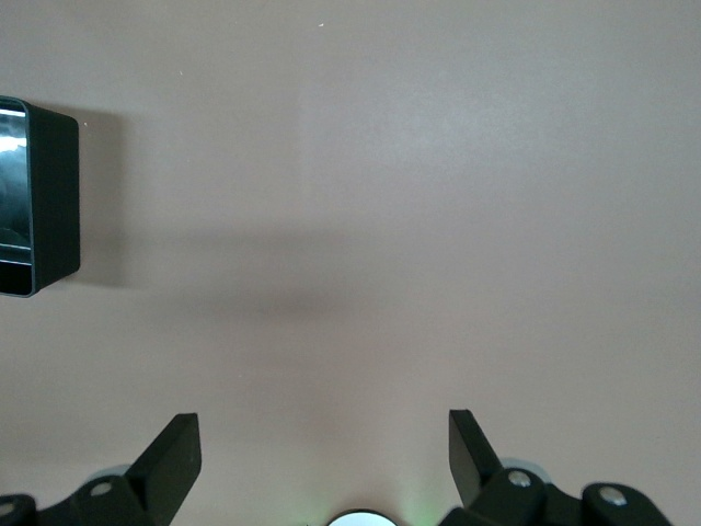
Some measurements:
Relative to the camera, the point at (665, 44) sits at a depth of 53.4 centimeters.
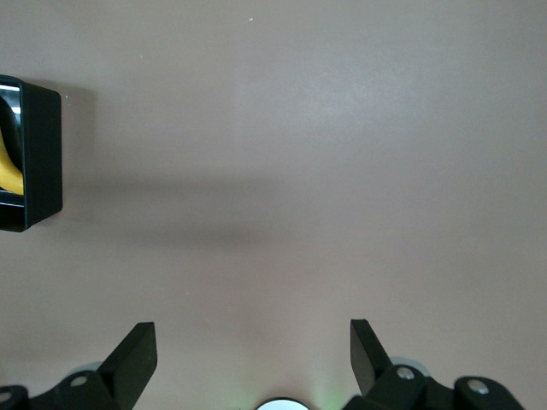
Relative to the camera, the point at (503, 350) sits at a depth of 66.1 centimeters.
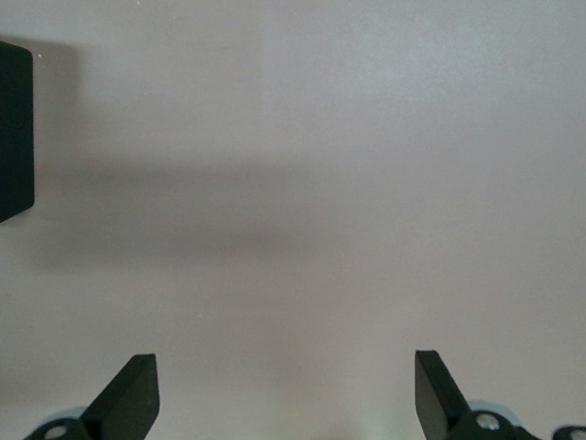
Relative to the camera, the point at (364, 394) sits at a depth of 68.9 centimeters.
